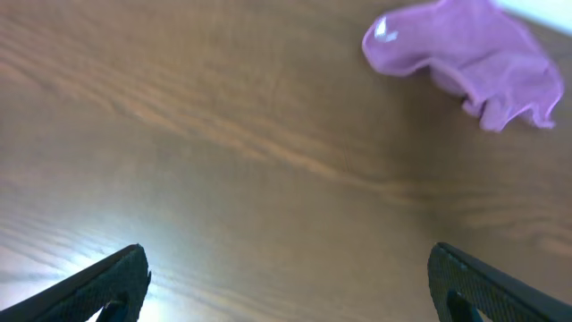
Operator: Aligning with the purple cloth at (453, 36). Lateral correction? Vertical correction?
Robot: right by 235mm / up by 61mm
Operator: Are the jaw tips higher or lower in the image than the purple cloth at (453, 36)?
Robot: lower
